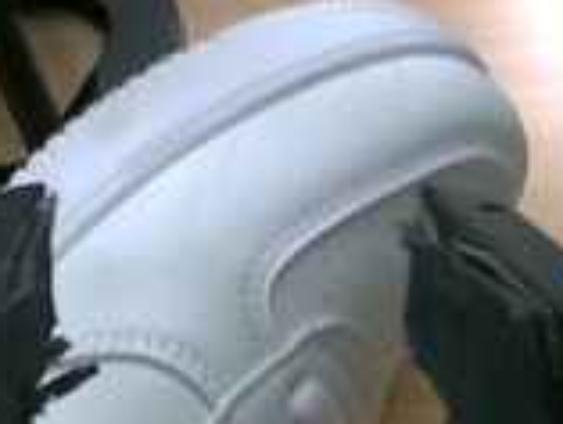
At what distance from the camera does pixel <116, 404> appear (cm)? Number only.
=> 12.7
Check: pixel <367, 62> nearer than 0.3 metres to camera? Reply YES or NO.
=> YES
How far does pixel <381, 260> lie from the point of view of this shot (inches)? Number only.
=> 6.2
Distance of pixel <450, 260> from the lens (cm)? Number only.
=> 9.2
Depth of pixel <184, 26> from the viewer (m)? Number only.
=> 0.400
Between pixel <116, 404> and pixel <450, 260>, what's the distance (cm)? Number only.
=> 6.3
